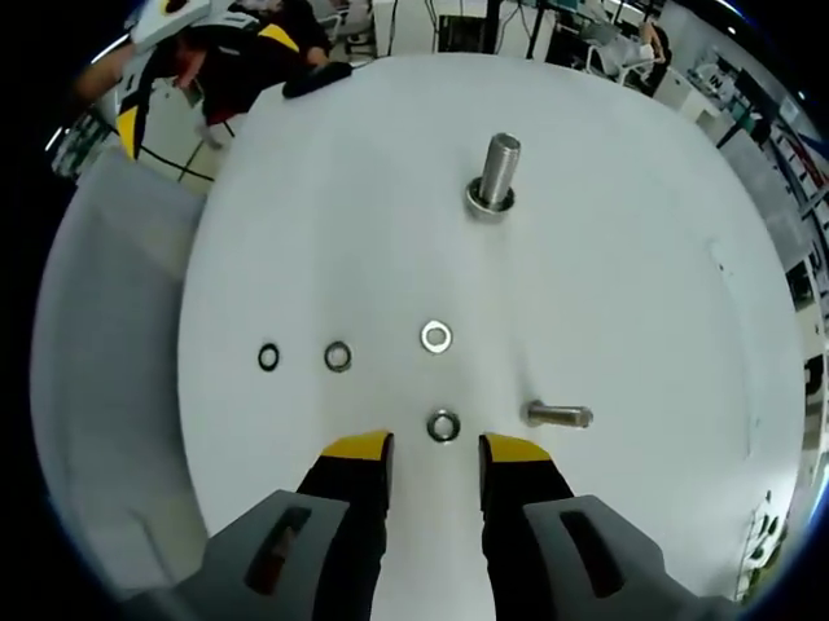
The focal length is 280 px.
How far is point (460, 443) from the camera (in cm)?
14.4
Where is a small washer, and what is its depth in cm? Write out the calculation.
Position in the image: (435, 326)
Opposite edges: (424, 326), (447, 348)
Apparent span = sqrt((447 - 424)**2 + (348 - 326)**2) = 32 px
Real span ~ 1.9 cm
Distance = focal length * real span / apparent span = 280 * 1.9 / 32 = 16.6 cm
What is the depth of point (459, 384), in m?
0.154
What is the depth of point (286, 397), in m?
0.151
